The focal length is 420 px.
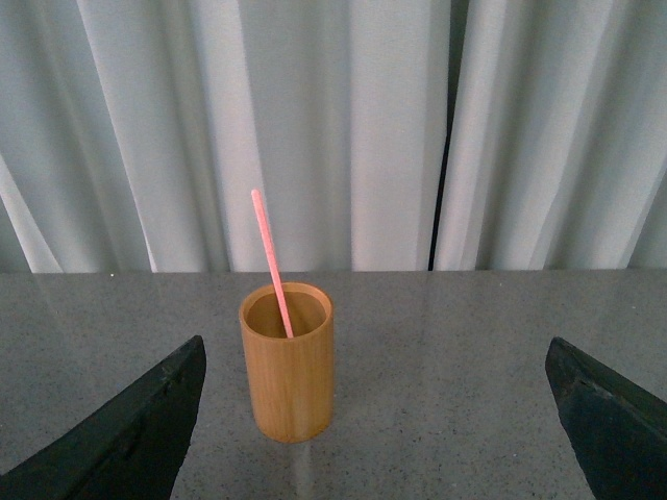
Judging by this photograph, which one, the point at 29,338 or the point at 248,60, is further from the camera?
the point at 29,338

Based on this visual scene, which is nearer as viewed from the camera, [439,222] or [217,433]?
[217,433]

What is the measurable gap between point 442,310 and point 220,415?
0.31 metres

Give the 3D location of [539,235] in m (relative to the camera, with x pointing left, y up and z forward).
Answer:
(-0.305, 0.029, 0.615)

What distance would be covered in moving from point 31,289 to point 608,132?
0.86 m

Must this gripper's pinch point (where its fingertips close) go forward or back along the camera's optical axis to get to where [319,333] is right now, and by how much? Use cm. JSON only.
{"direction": "forward", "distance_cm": 23.4}

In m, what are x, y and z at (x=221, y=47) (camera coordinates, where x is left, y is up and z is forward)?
(0.131, 0.242, 0.479)

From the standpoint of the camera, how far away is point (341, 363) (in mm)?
478

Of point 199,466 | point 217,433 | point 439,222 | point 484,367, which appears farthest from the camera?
point 439,222

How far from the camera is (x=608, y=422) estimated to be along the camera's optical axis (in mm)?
79

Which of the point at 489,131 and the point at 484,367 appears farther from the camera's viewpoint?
the point at 489,131

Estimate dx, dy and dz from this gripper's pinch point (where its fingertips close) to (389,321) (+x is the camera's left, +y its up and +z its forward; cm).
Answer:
(-6.4, -6.4, 44.1)

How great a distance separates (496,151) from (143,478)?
59.3 cm

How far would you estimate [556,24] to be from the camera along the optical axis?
1.604 ft

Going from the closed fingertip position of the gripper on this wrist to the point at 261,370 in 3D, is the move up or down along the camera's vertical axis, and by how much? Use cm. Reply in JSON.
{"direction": "down", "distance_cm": 7.4}

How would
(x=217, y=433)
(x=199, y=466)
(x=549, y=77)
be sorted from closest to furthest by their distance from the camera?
(x=199, y=466)
(x=217, y=433)
(x=549, y=77)

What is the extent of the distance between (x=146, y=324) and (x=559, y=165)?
0.59m

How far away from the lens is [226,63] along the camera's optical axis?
1.597 feet

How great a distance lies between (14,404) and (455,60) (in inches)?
25.19

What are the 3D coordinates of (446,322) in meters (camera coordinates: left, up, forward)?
(-0.146, -0.087, 0.539)

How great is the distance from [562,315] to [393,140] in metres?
0.33

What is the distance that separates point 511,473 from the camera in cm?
36.1

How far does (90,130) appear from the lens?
0.59 metres

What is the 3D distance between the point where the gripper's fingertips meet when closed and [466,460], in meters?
0.34

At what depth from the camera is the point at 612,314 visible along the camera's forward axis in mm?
555

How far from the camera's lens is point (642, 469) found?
0.07m

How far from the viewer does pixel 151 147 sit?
0.54 metres
